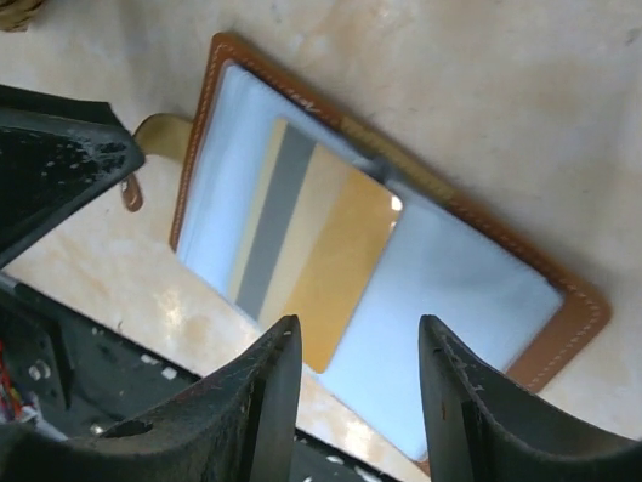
[INFO] extra camera distance the point at (165, 266) compared to the point at (512, 429): 7.6 in
[INFO] the point at (333, 66) z-depth: 6.7 in
[INFO] est. distance the point at (512, 429) to the point at (433, 259): 3.7 in
[INFO] the point at (606, 335)/the point at (304, 215) farther from lens: The point at (304, 215)
[INFO] the point at (433, 259) depth: 6.4 in
